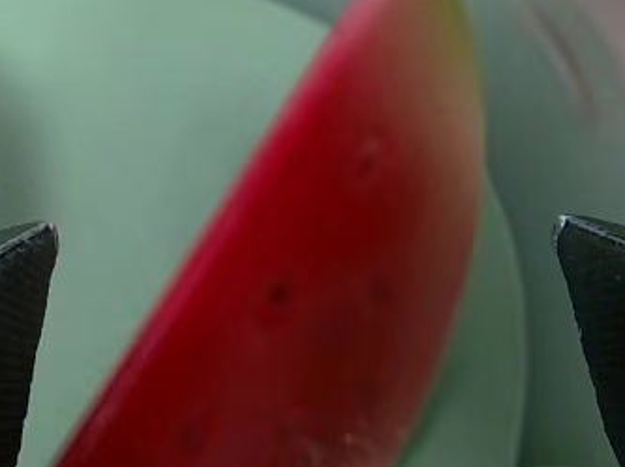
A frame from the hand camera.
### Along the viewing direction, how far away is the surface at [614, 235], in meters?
Approx. 0.092m

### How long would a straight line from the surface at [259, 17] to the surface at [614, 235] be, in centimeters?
Approx. 8.5cm

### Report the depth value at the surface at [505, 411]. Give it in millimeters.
Approx. 121mm

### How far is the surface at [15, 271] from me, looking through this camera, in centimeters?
Approx. 8.1cm

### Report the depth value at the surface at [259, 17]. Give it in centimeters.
Approx. 14.8cm

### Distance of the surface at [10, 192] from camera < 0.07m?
No

